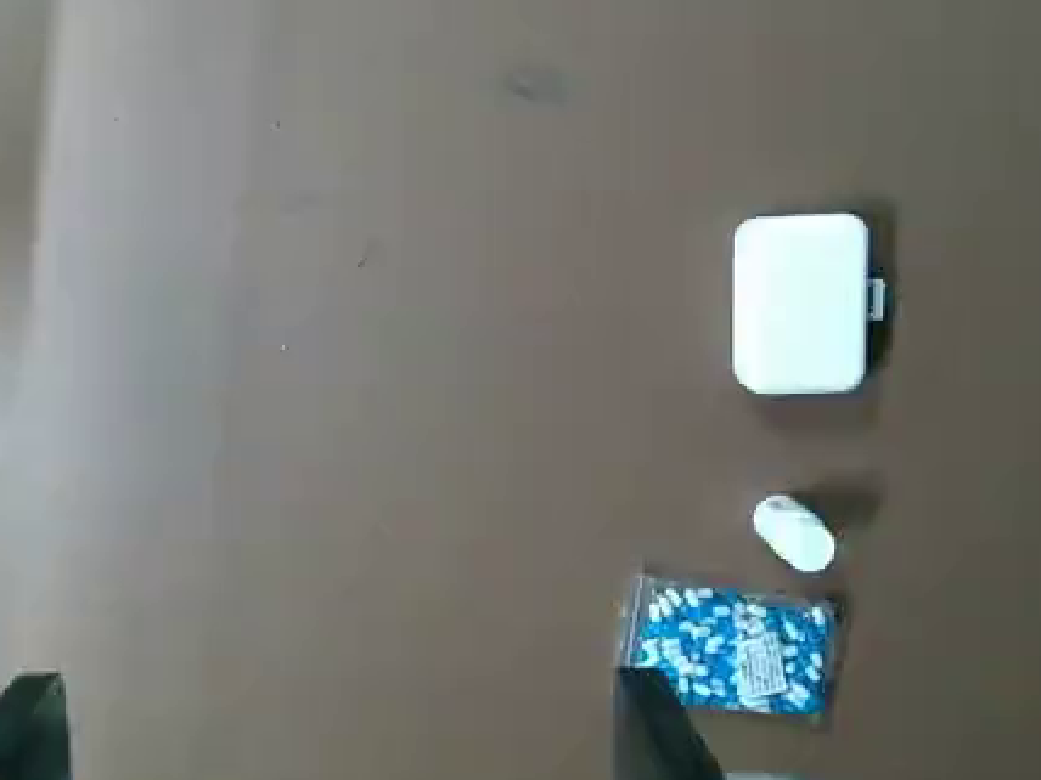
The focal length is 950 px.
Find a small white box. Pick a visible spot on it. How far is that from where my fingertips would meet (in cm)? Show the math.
Where the fingertips would meet: at (348, 678), depth ~ 15.6 cm
Small white box: at (803, 283), depth ~ 56.2 cm
Forward = object depth - fingertip depth = 56.2 - 15.6 = 40.6 cm
Right of the fingertips ~ 25.0 cm
Down from the fingertips ~ -9.4 cm
Total distance = sqrt(forward**2 + right**2 + down**2) = sqrt(40.6**2 + 25.0**2 + (-9.4)**2) = 48.6 cm
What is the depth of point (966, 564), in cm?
61.6
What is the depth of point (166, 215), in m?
0.60
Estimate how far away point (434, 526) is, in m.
0.62
